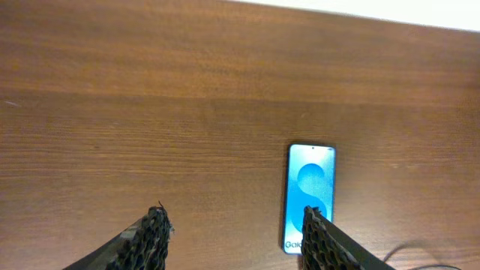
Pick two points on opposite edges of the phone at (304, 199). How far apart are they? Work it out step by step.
Real size: about 7.4 cm
Edges: (285, 198), (333, 201)
Apparent size = sqrt((333 - 285)^2 + (201 - 198)^2) = 48 px
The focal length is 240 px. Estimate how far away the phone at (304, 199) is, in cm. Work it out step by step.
Distance = focal length * real size / apparent size = 240 * 7.4 / 48 = 37.0 cm
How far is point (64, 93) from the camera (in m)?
0.305
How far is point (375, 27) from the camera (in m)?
0.414
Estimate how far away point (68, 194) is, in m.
0.299
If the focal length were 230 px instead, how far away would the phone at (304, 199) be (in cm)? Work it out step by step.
Distance = focal length * real size / apparent size = 230 * 7.4 / 48 = 35.5 cm
